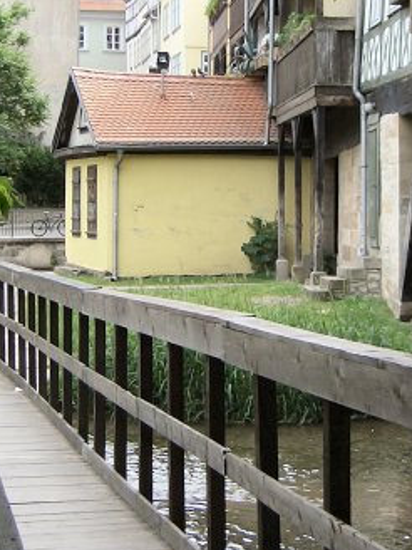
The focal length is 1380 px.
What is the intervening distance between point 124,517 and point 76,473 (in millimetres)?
1150

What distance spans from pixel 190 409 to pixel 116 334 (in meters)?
5.93

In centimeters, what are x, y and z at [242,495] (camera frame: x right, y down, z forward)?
(24, 148, 931)

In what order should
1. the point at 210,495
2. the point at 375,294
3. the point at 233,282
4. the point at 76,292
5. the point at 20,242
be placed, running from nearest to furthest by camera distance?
the point at 210,495, the point at 76,292, the point at 375,294, the point at 233,282, the point at 20,242

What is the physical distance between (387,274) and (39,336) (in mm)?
7616

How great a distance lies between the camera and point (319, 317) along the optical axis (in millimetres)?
13837

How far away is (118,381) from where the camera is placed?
6656 millimetres

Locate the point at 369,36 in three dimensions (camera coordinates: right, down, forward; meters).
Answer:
(2.02, -2.94, 17.06)

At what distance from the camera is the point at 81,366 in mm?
7445

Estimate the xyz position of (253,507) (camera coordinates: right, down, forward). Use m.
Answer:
(0.31, 1.50, 8.95)

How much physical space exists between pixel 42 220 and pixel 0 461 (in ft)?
102

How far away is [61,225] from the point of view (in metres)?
37.2

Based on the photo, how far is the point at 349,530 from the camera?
3.42m

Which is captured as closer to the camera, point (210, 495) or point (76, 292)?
point (210, 495)

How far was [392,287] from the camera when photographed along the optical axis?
15.8 metres

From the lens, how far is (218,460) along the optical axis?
4676mm

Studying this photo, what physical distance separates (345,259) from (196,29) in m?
27.2

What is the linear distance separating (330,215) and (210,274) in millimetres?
3072

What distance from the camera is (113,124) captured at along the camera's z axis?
26.5 meters

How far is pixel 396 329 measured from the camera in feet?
43.5

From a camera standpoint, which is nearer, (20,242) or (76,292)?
(76,292)

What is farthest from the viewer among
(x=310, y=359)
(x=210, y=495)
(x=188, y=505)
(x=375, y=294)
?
(x=375, y=294)

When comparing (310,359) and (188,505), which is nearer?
(310,359)
